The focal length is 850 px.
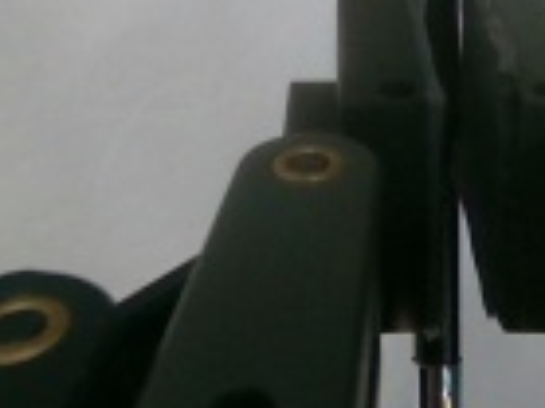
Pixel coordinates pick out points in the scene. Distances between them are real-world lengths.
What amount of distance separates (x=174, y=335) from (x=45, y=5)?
0.136 m

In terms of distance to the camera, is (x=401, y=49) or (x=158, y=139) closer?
(x=401, y=49)

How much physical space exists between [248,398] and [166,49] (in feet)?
0.433

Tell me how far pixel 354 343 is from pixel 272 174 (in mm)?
24

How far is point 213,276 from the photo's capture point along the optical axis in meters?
0.068

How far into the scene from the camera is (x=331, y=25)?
0.182 metres

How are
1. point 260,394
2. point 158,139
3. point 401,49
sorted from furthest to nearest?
1. point 158,139
2. point 401,49
3. point 260,394

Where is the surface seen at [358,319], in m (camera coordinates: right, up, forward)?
(0.007, -0.008, 0.064)

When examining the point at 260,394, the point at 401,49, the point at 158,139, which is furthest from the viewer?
the point at 158,139

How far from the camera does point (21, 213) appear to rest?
6.74 inches

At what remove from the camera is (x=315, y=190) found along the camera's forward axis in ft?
0.255

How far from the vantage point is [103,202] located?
172 millimetres

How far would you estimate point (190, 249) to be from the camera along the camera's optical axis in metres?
0.169

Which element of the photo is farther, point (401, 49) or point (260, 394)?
point (401, 49)

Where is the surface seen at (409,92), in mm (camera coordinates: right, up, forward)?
(15, 12, 91)

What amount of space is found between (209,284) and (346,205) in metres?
0.015

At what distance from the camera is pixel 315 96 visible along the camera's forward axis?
0.099 metres

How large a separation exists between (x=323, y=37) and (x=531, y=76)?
0.098 m

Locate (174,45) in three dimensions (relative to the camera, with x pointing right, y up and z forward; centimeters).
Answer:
(-2.0, 3.4, 18.1)

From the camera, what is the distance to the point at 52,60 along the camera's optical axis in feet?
0.590

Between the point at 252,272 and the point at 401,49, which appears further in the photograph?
the point at 401,49

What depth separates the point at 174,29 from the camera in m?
0.181
